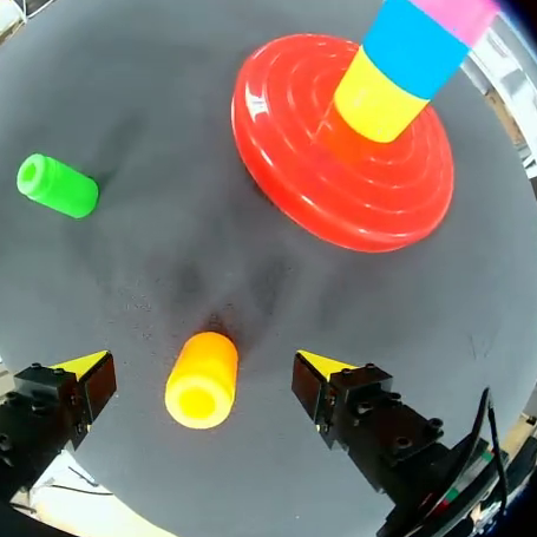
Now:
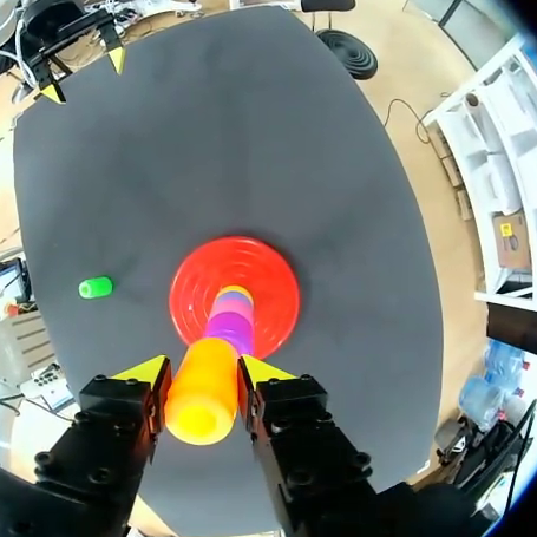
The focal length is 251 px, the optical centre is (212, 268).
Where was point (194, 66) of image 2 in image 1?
out of view
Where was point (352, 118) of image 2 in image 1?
out of view
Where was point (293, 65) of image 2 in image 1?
out of view
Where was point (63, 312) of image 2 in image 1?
[8, 301]
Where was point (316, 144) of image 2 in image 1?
out of view
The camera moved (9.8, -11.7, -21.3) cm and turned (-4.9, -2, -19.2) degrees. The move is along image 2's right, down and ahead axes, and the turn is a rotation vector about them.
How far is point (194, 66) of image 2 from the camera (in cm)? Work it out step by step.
In image 1: out of view, so can't triangulate
Depth ~ 32.6 cm
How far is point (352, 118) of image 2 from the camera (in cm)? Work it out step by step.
In image 1: out of view, so can't triangulate
Depth ~ 29.5 cm
